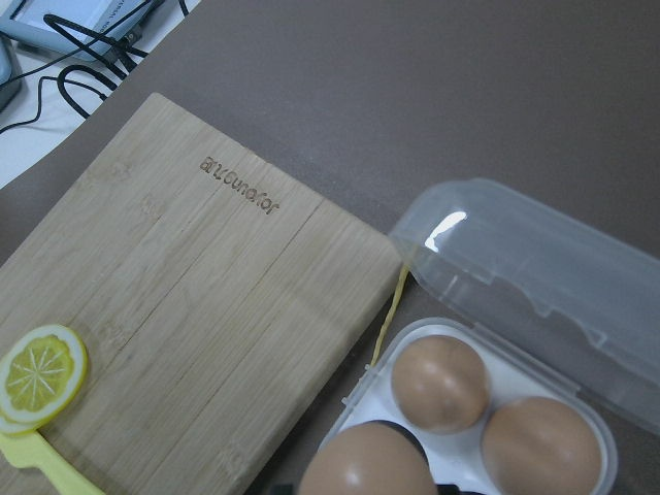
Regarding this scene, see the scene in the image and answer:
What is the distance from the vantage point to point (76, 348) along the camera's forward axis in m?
0.295

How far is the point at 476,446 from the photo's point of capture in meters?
0.208

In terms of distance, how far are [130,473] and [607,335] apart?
253mm

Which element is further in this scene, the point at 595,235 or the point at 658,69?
the point at 658,69

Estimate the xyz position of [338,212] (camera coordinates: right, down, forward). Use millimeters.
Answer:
(5, -22, 284)

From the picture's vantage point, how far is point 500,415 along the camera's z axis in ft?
0.644

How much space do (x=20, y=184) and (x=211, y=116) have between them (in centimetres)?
17.2

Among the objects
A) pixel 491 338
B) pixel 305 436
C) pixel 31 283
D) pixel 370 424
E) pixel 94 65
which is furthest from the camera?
pixel 94 65

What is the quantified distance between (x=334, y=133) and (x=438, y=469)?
0.707 ft

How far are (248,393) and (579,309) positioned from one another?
0.626 feet

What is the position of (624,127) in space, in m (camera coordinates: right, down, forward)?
(0.168, -0.070, 0.272)

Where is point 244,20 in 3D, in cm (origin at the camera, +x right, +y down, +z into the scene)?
(-6.9, -18.7, 39.1)

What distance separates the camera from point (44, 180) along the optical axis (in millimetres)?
383

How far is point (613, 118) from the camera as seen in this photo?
27.6cm

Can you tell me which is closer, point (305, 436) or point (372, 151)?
point (305, 436)

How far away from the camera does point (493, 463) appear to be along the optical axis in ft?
0.634

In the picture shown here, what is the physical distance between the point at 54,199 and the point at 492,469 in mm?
356

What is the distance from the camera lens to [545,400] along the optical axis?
189 millimetres

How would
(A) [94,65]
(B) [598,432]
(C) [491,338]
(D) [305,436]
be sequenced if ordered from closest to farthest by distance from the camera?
1. (B) [598,432]
2. (C) [491,338]
3. (D) [305,436]
4. (A) [94,65]

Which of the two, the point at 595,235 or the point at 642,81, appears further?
the point at 642,81

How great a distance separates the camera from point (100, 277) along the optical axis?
31.7 centimetres

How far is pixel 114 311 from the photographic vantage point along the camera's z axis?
11.98 inches

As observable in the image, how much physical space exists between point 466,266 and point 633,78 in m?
0.237
